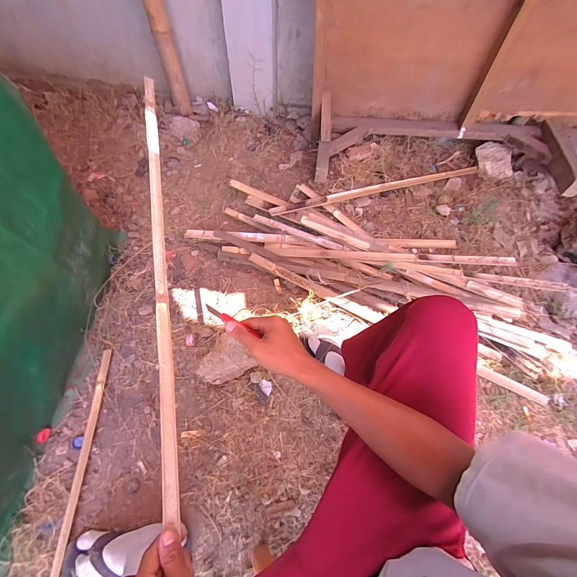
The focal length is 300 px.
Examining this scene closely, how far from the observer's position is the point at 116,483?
72.6cm

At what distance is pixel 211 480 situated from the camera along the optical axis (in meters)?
0.73

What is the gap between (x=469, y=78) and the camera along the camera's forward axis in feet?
3.37

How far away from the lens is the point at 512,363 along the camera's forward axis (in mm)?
859

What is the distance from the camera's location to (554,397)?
33.18 inches

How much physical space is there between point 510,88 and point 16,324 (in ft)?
5.25

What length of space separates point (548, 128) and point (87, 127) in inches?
71.74

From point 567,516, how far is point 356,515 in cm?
25.1

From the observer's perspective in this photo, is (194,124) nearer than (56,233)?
No

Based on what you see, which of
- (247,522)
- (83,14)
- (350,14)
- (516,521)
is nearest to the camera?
(516,521)

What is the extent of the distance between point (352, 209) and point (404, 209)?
19.9cm

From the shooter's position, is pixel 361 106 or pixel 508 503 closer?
pixel 508 503

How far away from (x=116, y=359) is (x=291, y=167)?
0.89 meters

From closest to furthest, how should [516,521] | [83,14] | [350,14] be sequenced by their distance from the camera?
[516,521]
[350,14]
[83,14]

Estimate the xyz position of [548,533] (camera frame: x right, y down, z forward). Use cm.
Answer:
(20.0, 18.9, 23.0)

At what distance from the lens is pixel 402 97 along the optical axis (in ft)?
3.72

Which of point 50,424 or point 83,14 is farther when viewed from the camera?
point 83,14

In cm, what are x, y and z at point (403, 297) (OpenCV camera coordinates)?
(34.2, 2.8, 88.9)

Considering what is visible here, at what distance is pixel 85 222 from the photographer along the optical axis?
0.76m

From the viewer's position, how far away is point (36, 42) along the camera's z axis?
122.5 cm

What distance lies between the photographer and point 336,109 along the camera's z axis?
1201mm

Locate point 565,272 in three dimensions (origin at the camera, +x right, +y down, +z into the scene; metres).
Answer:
(0.975, -0.057, 1.051)

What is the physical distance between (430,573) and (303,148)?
1.27 meters
